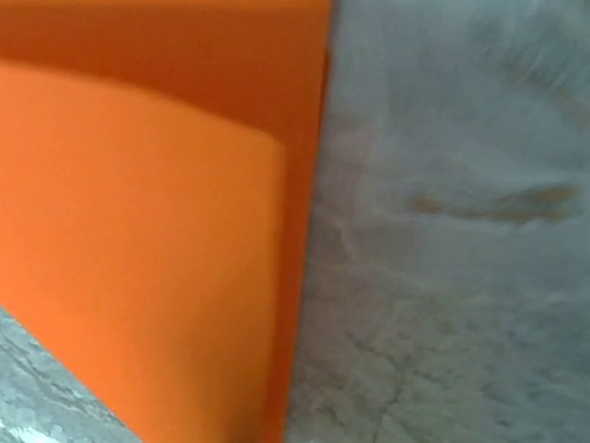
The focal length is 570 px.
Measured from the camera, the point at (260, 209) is 98 mm away.
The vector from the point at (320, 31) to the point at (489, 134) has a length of 29 mm.
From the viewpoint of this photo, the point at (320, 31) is 90 mm away.
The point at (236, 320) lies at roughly 103 mm from the camera.
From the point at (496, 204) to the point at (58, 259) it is 82 mm.
